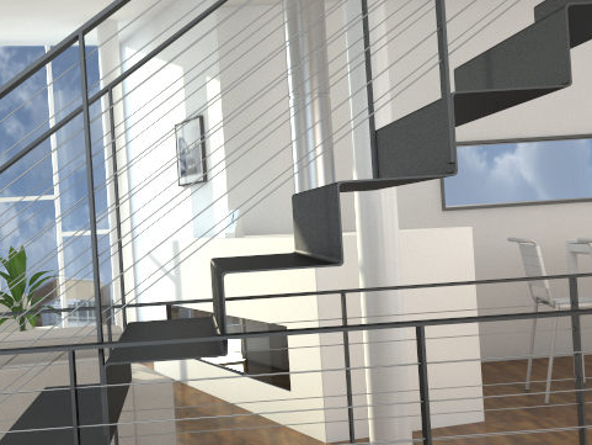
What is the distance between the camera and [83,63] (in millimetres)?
2153

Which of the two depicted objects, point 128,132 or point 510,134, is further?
point 128,132

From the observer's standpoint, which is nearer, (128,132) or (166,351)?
(166,351)

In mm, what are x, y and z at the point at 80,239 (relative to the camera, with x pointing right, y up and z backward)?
(-1707, -136, -8573)

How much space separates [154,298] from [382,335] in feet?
10.9

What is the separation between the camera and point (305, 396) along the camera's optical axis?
467 cm

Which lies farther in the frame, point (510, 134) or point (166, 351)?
point (510, 134)

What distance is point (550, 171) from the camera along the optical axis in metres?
6.74

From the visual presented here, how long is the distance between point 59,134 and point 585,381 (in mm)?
4644

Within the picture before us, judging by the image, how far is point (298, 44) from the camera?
5629 mm

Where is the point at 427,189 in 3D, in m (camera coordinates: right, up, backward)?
(0.78, 0.20, -6.56)

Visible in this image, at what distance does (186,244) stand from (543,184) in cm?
222

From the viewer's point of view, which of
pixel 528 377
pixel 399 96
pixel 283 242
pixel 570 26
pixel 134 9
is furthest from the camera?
pixel 134 9

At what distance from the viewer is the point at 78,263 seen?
856 centimetres

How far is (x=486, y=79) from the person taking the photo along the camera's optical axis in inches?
112

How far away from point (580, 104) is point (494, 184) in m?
0.70

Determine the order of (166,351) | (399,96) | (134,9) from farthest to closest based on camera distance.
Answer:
(134,9) → (399,96) → (166,351)

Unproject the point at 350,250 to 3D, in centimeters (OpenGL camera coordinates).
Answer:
(22, -12, -455)

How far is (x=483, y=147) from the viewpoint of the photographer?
22.0 ft

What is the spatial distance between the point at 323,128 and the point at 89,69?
3.56 metres

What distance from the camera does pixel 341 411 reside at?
4.52 metres

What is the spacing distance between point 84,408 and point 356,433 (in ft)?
6.89

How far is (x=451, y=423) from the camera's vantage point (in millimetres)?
4717
